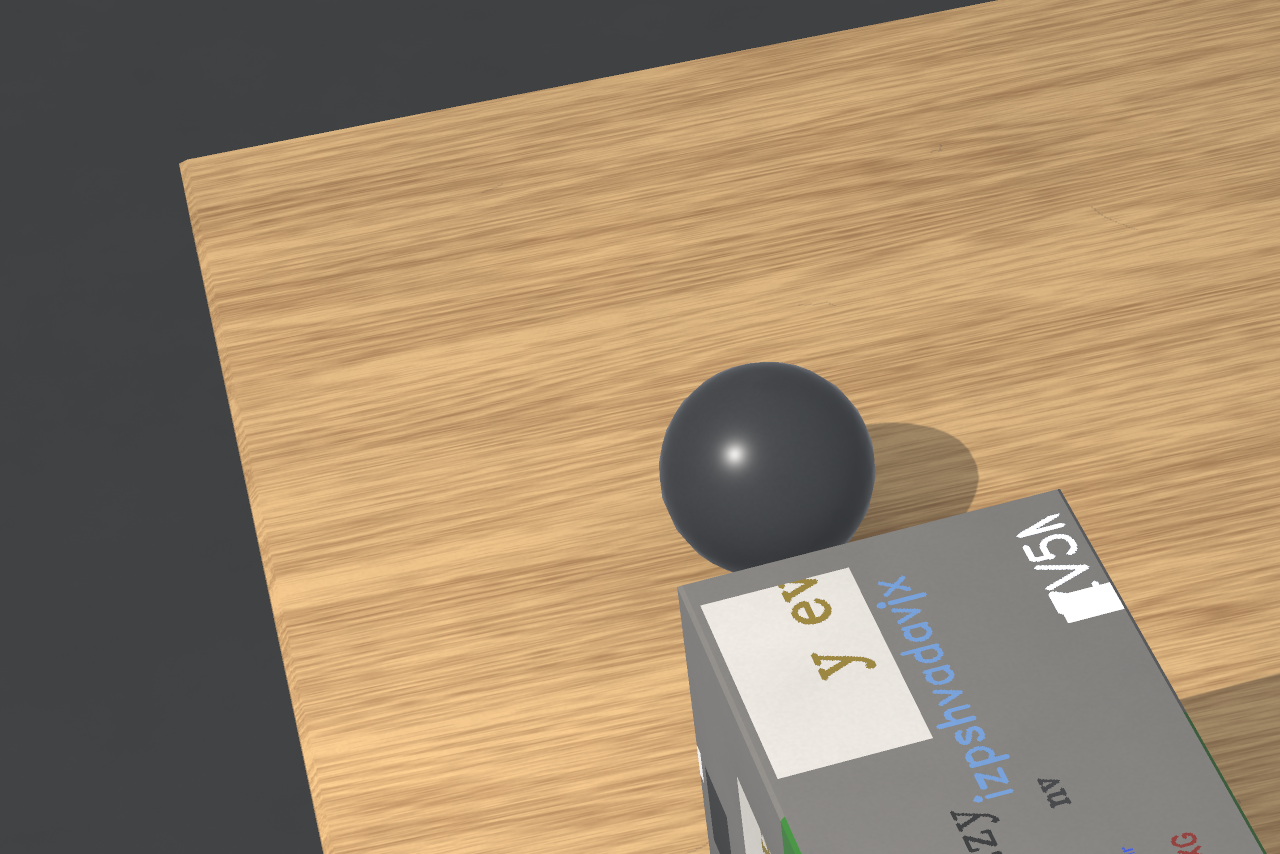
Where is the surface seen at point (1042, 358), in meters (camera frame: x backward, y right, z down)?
(-0.929, 0.085, -0.014)

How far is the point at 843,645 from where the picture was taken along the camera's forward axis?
2.466ft

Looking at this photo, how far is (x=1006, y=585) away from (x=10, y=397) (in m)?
1.51

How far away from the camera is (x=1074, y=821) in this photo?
0.71 metres

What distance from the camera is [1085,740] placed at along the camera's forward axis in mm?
727

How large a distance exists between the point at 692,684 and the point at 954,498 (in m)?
0.13

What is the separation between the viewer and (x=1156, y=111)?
3.262ft

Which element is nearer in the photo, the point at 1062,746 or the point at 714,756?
the point at 1062,746

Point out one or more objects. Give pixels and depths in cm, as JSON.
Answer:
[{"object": "ball", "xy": [766, 466], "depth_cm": 85.4}]

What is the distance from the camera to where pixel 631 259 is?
3.183ft

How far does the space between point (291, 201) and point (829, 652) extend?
0.29 meters

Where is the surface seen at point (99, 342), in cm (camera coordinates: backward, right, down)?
(-224.6, -27.4, -4.3)

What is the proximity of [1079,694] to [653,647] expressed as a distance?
5.95 inches

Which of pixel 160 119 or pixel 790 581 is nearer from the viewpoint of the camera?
pixel 790 581

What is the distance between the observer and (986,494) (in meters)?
0.90

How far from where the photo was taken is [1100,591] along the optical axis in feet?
2.48

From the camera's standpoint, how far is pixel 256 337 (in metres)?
0.96
